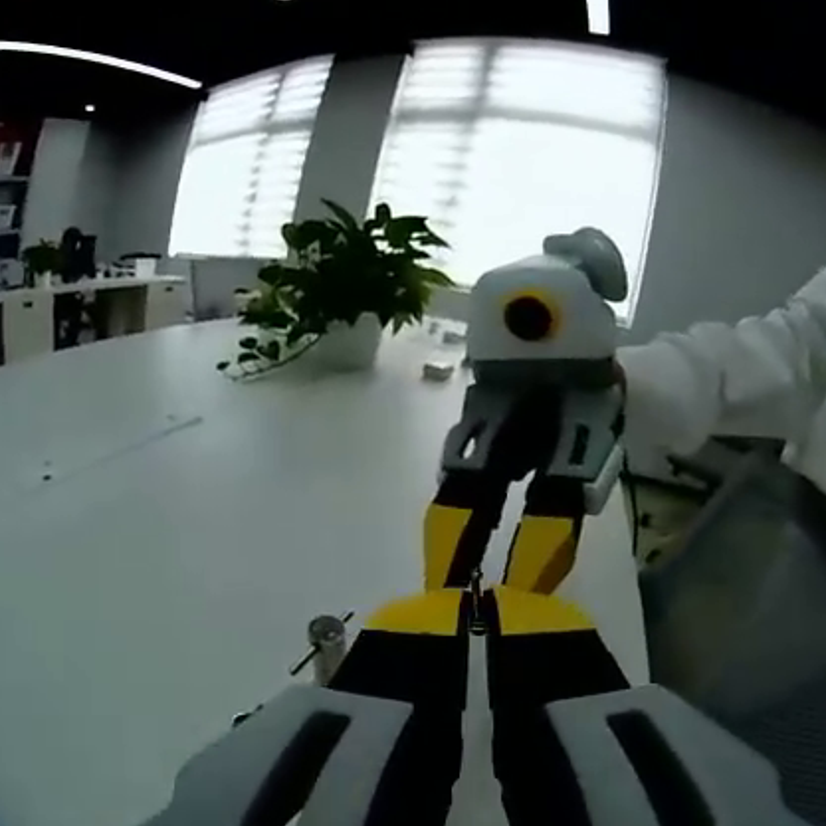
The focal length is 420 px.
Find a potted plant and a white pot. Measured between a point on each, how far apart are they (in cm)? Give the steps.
Potted plant: at (353, 278), depth: about 81.2 cm
White pot: at (349, 347), depth: about 85.1 cm
Gap across the image: about 14.0 cm
Depth gap = 85.1 - 81.2 = 3.9 cm
Straight-line distance = sqrt(gap across the image^2 + depth gap^2) = sqrt(14.0^2 + 3.9^2) = 14.5 cm
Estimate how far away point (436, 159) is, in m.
2.378
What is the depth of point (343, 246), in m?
0.824
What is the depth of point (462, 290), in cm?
251.8
